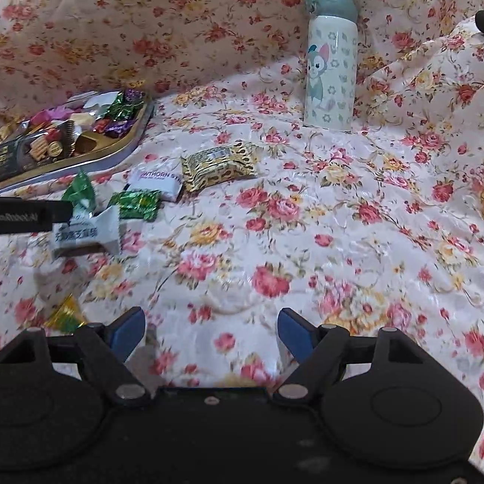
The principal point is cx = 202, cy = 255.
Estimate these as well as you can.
Q1. Roughly where is the yellow patterned packet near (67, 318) relative to the camera, in meters? Use x right, y down, z forward for the axes and give x, y, z.
A1. (-0.108, 0.055, 0.180)

Q2. camera frame is x right, y down, z forward. where is the yellow patterned snack bar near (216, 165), in meters?
A2. (0.003, -0.075, 0.258)

